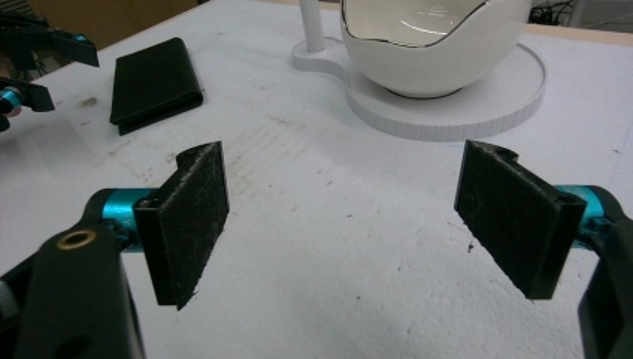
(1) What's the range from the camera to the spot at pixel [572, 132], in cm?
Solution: Looks like 22.6 cm.
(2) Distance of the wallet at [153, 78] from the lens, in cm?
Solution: I'd say 37.6 cm.
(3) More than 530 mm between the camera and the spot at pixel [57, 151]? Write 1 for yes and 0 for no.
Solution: 0
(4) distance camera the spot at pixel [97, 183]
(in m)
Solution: 0.282 m.
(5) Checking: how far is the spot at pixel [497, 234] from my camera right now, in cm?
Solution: I'd estimate 9.0 cm.
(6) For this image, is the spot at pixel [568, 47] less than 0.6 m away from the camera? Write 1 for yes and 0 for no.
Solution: 1
